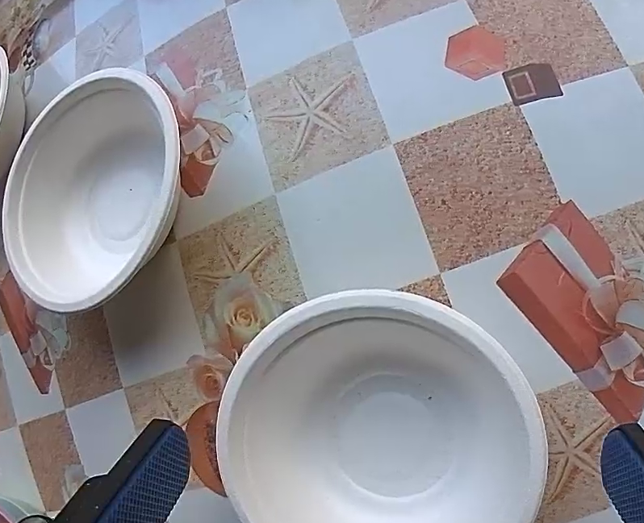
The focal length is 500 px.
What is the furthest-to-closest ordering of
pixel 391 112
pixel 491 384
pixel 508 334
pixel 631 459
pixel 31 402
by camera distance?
pixel 31 402 > pixel 391 112 > pixel 508 334 > pixel 491 384 > pixel 631 459

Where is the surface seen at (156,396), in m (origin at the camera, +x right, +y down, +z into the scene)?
(-0.092, 0.072, 0.256)

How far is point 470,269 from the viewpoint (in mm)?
211

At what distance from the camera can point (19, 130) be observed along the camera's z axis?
311 millimetres

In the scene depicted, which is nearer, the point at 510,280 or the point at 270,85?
the point at 510,280

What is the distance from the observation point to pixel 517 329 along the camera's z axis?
20.1cm

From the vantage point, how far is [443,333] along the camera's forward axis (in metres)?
0.173

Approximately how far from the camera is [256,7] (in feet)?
0.870

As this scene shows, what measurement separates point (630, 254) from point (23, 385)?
0.374m

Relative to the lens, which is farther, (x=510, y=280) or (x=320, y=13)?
(x=320, y=13)

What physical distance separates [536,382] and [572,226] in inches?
2.78

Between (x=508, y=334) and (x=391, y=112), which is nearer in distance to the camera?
(x=508, y=334)

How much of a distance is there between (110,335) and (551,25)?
11.47 inches

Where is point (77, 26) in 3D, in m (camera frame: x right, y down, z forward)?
(-0.194, -0.179, 0.320)

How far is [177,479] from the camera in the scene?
103mm

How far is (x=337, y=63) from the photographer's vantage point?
24.3cm

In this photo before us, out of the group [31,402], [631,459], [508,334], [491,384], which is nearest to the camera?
[631,459]

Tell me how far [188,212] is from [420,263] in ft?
0.418

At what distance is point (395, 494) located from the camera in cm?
20.9

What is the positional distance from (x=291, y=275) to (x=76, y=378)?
0.528ft

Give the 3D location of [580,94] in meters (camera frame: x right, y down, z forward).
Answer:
(0.119, -0.080, 0.202)

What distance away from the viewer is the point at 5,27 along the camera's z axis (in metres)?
0.365

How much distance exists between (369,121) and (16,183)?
0.206m
